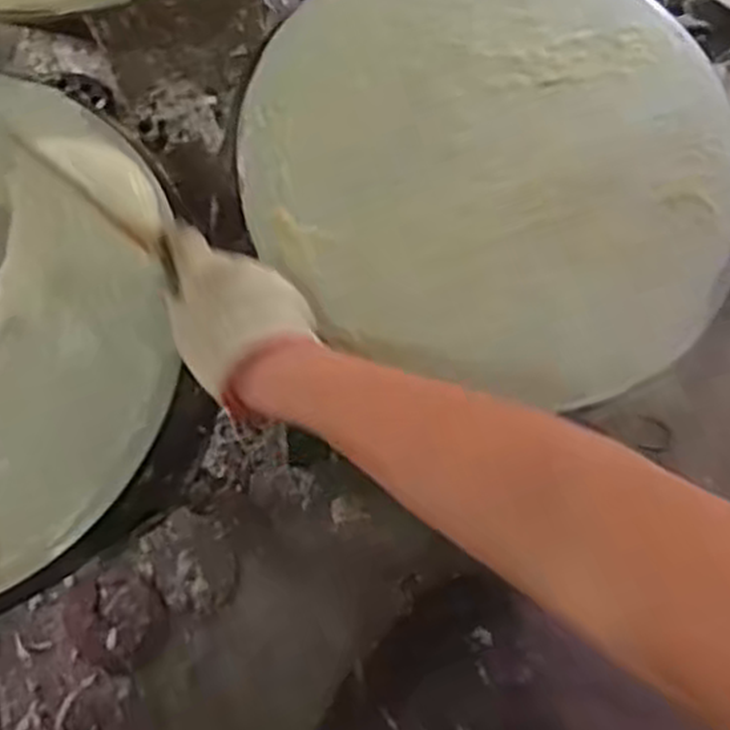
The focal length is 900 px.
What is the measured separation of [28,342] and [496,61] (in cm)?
41.8

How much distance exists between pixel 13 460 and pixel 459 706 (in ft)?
1.132

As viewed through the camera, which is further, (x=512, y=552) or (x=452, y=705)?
(x=452, y=705)

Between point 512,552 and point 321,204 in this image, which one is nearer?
point 512,552

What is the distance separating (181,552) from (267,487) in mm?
160

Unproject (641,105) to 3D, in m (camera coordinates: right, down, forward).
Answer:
(0.219, -0.205, 0.690)

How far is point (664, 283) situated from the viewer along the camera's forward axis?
66.1 centimetres

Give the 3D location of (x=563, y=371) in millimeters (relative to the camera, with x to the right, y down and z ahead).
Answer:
(140, 1, 659)

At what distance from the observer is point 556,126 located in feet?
2.192

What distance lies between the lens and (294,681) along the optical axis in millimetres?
1460

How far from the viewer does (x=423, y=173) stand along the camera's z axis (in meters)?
0.666

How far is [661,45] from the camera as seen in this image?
2.331ft

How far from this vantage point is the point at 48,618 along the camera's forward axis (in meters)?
1.434

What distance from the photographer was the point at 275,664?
1.463m

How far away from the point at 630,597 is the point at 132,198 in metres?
0.442

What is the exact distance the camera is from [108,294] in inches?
25.65

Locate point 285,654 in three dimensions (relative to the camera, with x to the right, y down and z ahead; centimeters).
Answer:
(-12.3, 41.6, 146.2)

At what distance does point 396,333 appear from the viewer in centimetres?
67.3

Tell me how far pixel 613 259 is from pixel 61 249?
402 millimetres

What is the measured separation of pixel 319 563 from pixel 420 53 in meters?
0.938
